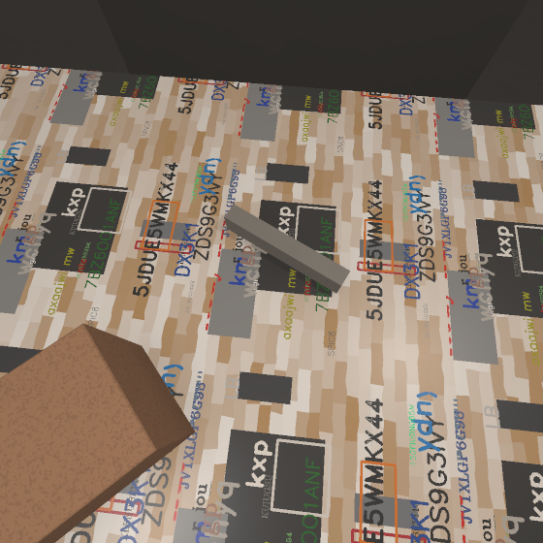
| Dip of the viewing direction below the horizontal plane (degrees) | 70 |
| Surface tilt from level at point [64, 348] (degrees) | 0 |
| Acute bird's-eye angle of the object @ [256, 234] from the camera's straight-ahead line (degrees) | 57 |
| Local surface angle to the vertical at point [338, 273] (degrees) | 90 |
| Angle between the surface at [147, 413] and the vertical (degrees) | 0 |
